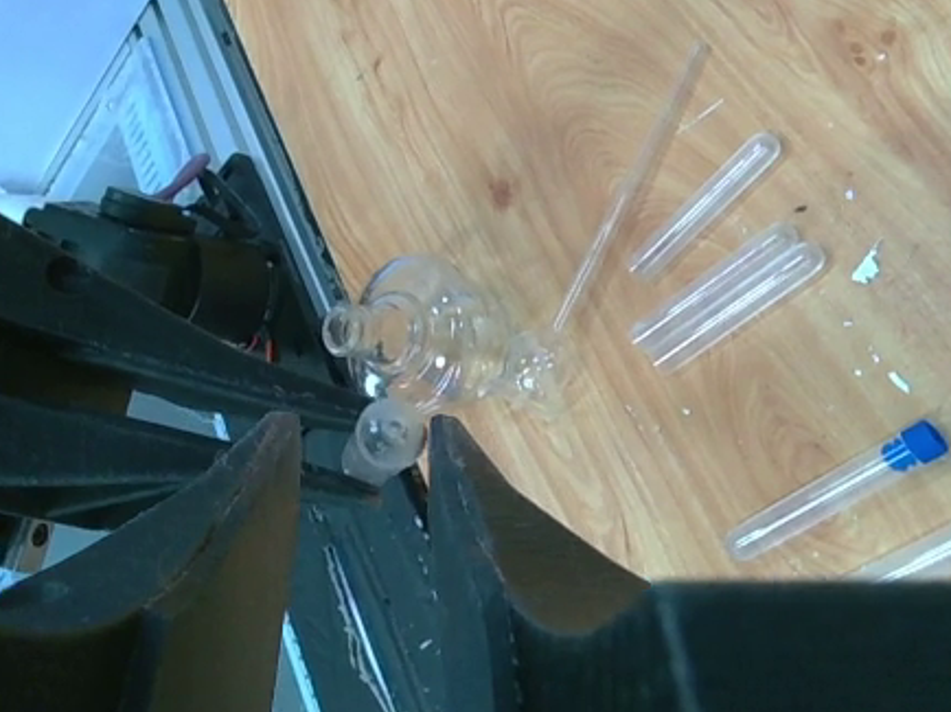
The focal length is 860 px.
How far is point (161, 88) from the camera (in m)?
0.670
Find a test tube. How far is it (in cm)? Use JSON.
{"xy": [919, 445], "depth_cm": 28.0}
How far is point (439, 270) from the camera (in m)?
0.412
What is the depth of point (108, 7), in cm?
68.4
